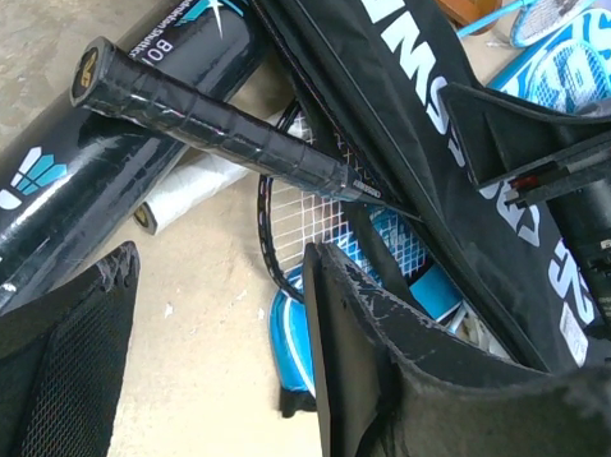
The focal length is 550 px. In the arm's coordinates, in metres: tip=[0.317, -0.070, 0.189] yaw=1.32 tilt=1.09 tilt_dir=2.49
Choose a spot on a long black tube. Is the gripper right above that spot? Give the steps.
Long black tube: at (33, 215)
Spot straight below the gripper: (78, 244)
Error right in the image ≈ -0.022 m
Error up in the image ≈ 0.012 m
Image right, in the arm's axes = (cos(yaw), sin(yaw)) = (cos(1.32), sin(1.32)) = (0.248, 0.969)
Image up, in the arm's axes = (-sin(yaw), cos(yaw)) = (-0.969, 0.248)
Move = error right × image right + error up × image up = -0.022 × (0.248, 0.969) + 0.012 × (-0.969, 0.248) = (-0.017, -0.018) m
New position = tip + move = (0.317, -0.070) + (-0.017, -0.018) = (0.300, -0.088) m
Length of the move = √((-0.017)² + (-0.018)²) = 0.025 m
Lined up (within 0.02 m)? 0.025 ≥ 0.02, so no
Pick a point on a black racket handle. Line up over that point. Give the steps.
Black racket handle: at (124, 89)
Spot straight below the gripper: (78, 244)
Error right in the image ≈ 0.002 m
Error up in the image ≈ 0.062 m
Image right, in the arm's axes = (cos(yaw), sin(yaw)) = (cos(1.32), sin(1.32)) = (0.248, 0.969)
Image up, in the arm's axes = (-sin(yaw), cos(yaw)) = (-0.969, 0.248)
Move = error right × image right + error up × image up = 0.002 × (0.248, 0.969) + 0.062 × (-0.969, 0.248) = (-0.060, 0.017) m
New position = tip + move = (0.317, -0.070) + (-0.060, 0.017) = (0.257, -0.053) m
Length of the move = √((-0.060)² + 0.017²) = 0.062 m
Lined up to begin with (within 0.02 m)? 0.062 ≥ 0.02, so no
